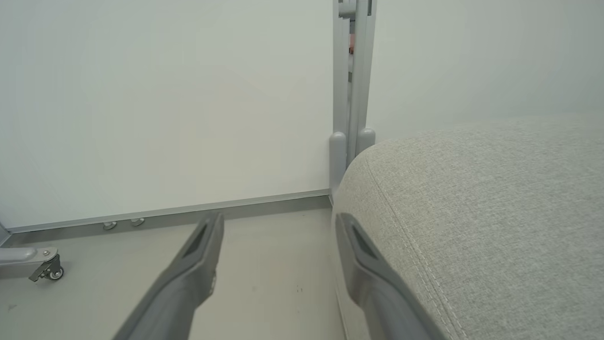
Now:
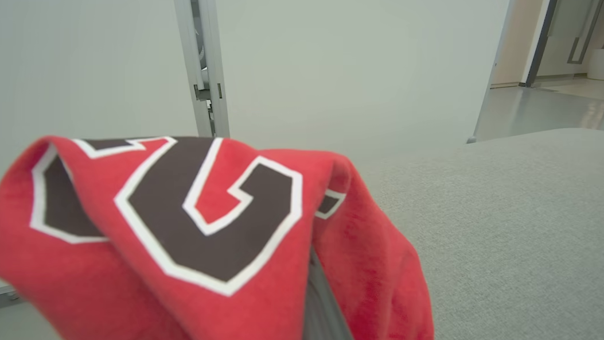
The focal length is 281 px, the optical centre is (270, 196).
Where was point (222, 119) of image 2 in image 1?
[366, 47]
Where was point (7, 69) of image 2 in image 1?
out of view
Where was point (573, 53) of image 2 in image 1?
out of view
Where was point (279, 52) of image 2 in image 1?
out of view
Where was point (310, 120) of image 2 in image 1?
[485, 51]
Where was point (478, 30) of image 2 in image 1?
out of view
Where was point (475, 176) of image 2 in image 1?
out of view
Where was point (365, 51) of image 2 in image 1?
out of view
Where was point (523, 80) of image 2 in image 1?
out of view
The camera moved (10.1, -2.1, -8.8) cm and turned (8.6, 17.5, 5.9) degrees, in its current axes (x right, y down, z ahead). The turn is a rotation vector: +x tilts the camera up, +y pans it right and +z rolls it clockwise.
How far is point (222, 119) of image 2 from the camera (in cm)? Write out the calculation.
In image 1: (366, 47)
Lens distortion: small
With the camera's turn undone = (366, 47) rotated by (-8.6, -17.5, -5.9) degrees = (262, 99)
Shift in x = 262 - 222 = 40 px
Pixels from centre = 262 - 270 = -8 px
Depth = (focal length · move right - pixels from centre · move ahead) / shift = (281 · 10.1 - (-8) · (-8.8)) / 40 = (2838.1 - 70.4) / 40 = 2767.7 / 40 = 69.2 cm
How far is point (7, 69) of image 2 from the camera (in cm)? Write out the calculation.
In image 1: out of view, so can't triangulate
Estimated depth ≈ 49.9 cm
